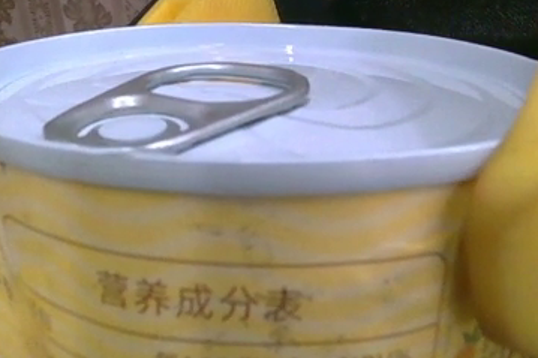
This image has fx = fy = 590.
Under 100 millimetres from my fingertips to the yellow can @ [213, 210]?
Yes
